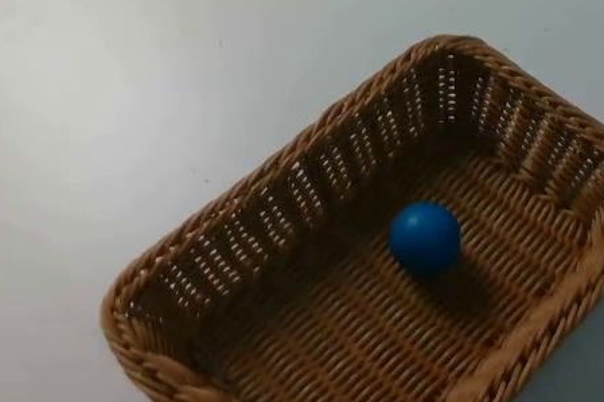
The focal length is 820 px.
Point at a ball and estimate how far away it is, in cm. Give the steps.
Pixel: (424, 230)
Endpoints: (424, 202), (424, 276)
Size in pixels = 276 - 202 = 74 px
Actual size ~ 4.5 cm
Depth = focal length * actual size / size in pixels = 820 * 4.5 / 74 = 49.9 cm
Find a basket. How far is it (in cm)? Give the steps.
Pixel: (272, 324)
Endpoints: (281, 149), (508, 400)
Size in pixels = sqrt((508 - 281)**2 + (400 - 149)**2) = 338 px
Actual size ~ 19.8 cm
Depth = focal length * actual size / size in pixels = 820 * 19.8 / 338 = 48.0 cm
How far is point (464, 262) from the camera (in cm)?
51.5
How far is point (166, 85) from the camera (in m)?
0.61
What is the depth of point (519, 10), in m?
0.65
